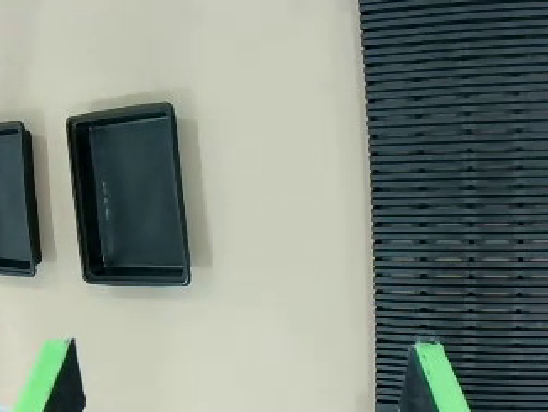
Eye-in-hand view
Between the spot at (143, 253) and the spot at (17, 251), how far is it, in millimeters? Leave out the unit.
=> 197
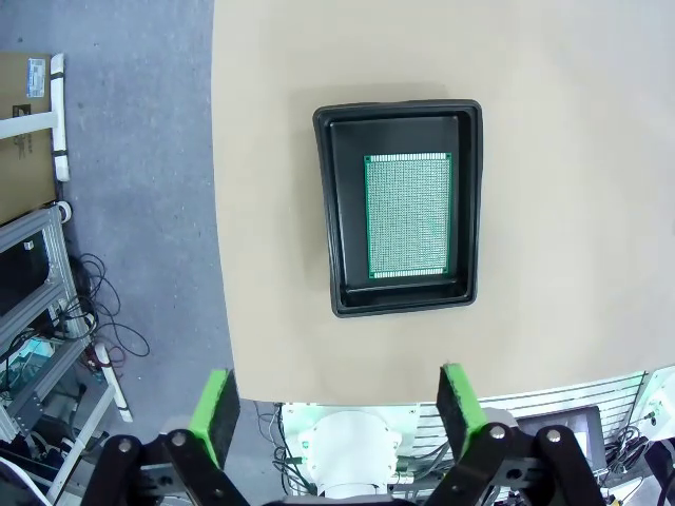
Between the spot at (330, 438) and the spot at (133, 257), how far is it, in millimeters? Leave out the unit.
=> 1134
